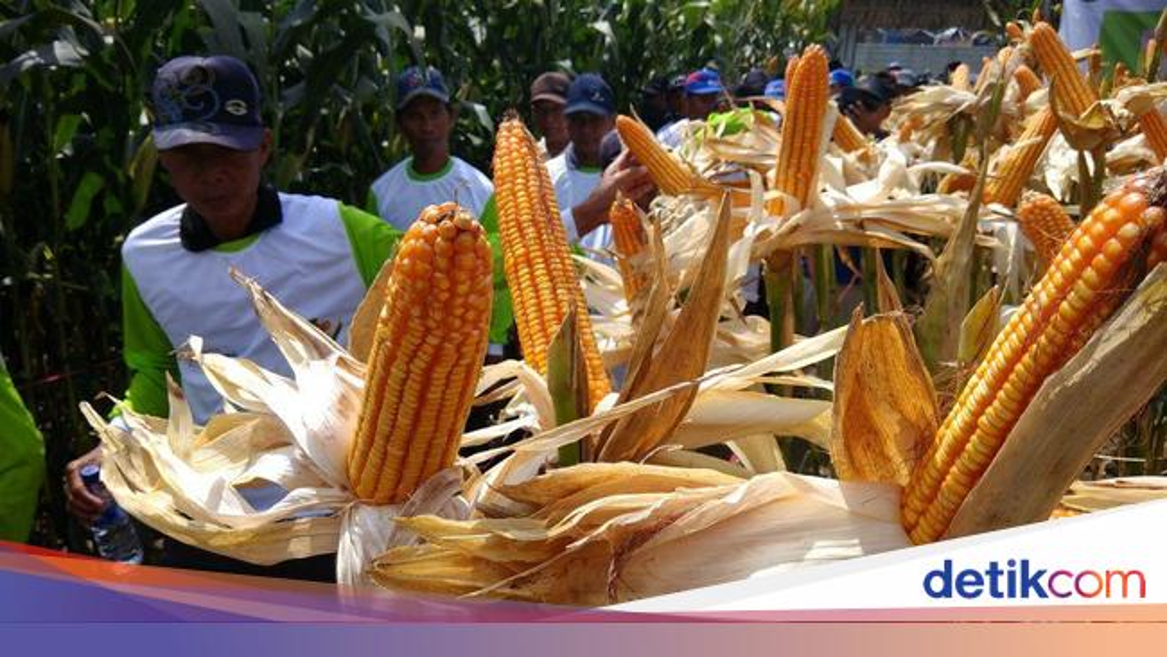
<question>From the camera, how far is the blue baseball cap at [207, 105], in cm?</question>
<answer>289.3 centimeters.</answer>
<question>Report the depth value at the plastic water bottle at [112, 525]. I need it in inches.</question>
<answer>114.9 inches.</answer>
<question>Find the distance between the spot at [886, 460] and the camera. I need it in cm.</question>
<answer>178.3 centimeters.</answer>
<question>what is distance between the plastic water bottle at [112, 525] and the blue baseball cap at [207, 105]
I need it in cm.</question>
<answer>70.3 centimeters.</answer>
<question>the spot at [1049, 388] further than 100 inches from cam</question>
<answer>No.</answer>
